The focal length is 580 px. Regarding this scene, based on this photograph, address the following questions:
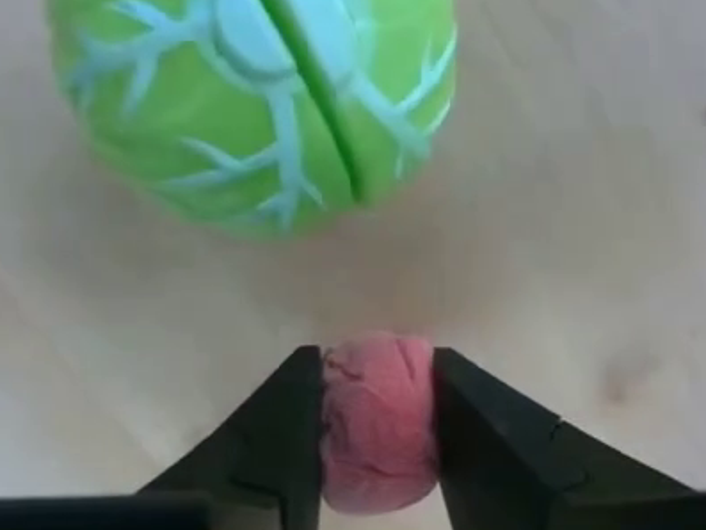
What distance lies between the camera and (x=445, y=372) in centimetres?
9.4

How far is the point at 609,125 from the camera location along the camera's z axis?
4.02 inches

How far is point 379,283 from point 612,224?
1.74 inches

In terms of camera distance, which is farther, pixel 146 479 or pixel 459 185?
pixel 146 479

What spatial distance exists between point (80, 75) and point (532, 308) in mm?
87

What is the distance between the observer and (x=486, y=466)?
0.077m

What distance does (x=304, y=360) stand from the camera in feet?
0.323

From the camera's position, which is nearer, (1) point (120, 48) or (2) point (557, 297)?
(1) point (120, 48)

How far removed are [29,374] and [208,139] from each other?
8.8 cm

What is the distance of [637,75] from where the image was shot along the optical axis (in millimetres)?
99

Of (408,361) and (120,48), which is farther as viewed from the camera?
(408,361)

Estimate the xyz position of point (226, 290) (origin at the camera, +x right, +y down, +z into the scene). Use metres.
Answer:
(-0.025, 0.005, 0.114)

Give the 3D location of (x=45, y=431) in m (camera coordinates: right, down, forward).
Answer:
(-0.069, 0.037, 0.126)

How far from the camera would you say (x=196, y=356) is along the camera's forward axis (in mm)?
119

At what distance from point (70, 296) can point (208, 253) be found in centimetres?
3.1

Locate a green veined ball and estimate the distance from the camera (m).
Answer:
[251, 79], 0.060 m

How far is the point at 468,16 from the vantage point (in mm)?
97

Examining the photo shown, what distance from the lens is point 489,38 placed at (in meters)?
0.098
